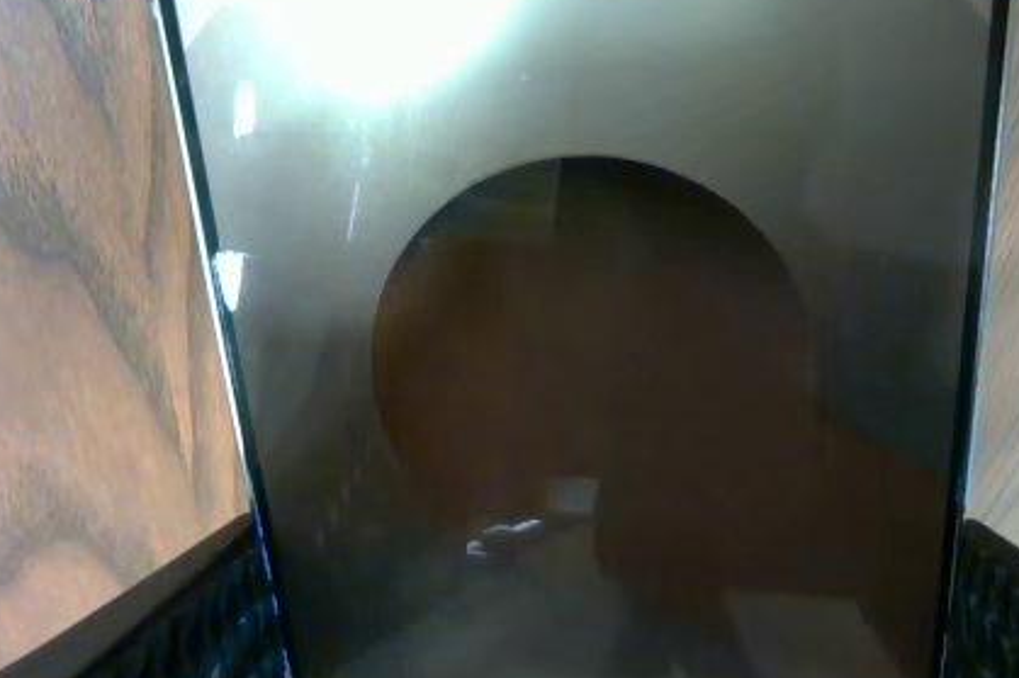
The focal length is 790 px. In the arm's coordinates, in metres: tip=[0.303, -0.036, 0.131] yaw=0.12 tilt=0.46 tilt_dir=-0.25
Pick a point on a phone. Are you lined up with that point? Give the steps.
Phone: at (587, 78)
Where the gripper would land: (621, 564)
Error right in the image ≈ 0.002 m
Error up in the image ≈ 0.056 m
Image right, in the arm's axes = (cos(yaw), sin(yaw)) = (cos(0.12), sin(0.12)) = (0.993, 0.120)
Image up, in the arm's axes = (-sin(yaw), cos(yaw)) = (-0.120, 0.993)
Move = error right · image right + error up · image up = 0.002 · (0.993, 0.120) + 0.056 · (-0.120, 0.993) = (-0.005, 0.056) m
New position = tip + move = (0.303, -0.036) + (-0.005, 0.056) = (0.298, 0.020) m
Distance to move = √((-0.005)² + 0.056²) = 0.056 m
Lined up (within 0.02 m)? 0.056 ≥ 0.02, so no
